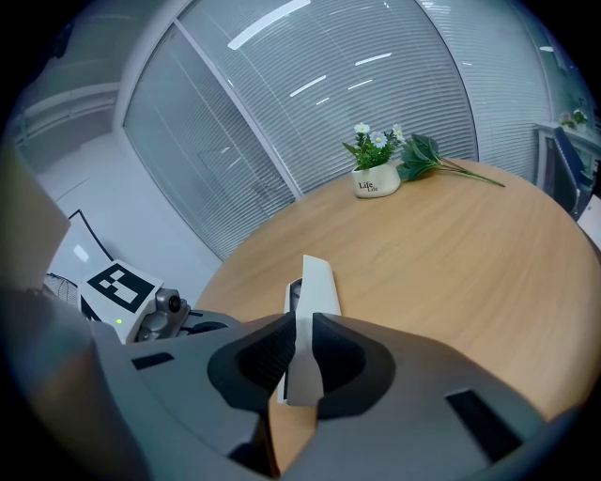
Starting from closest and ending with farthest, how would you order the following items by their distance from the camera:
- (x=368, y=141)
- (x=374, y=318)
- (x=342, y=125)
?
(x=374, y=318)
(x=368, y=141)
(x=342, y=125)

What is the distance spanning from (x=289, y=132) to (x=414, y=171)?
25.22 inches

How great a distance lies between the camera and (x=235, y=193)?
92.5 centimetres

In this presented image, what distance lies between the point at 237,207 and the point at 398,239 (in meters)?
1.04

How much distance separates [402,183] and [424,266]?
301 millimetres

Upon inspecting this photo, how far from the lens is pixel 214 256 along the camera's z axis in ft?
4.33

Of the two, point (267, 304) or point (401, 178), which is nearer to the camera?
point (267, 304)

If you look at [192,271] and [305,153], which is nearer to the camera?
[305,153]

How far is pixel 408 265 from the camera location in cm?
16.7

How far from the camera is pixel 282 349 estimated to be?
0.265 ft

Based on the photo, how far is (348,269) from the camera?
0.22m

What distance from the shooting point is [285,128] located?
2.111 feet

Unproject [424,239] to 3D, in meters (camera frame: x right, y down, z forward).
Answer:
(0.188, -0.003, 0.179)

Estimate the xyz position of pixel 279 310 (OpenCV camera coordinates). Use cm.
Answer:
(-3.9, 11.7, 22.4)

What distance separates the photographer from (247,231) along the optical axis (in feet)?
3.59

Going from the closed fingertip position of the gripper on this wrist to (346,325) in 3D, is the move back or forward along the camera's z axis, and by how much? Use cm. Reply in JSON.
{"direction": "back", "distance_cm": 3.1}

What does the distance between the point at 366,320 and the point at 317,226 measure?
285 mm

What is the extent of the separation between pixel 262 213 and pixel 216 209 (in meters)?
0.42

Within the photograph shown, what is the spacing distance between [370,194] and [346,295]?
0.29 m

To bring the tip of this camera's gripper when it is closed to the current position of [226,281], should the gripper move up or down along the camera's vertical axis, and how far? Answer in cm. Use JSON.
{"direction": "down", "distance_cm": 8.2}

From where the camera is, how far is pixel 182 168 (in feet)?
2.85

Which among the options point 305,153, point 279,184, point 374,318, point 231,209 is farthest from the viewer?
point 231,209

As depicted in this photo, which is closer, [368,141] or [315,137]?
[368,141]

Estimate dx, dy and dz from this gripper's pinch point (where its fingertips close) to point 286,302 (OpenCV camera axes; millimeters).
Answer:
(-18, 43, 107)

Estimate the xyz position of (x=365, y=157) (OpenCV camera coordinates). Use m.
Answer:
(0.156, -0.207, 0.305)

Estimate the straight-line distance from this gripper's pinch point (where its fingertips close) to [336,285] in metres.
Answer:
0.12

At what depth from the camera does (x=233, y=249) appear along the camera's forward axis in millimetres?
1244
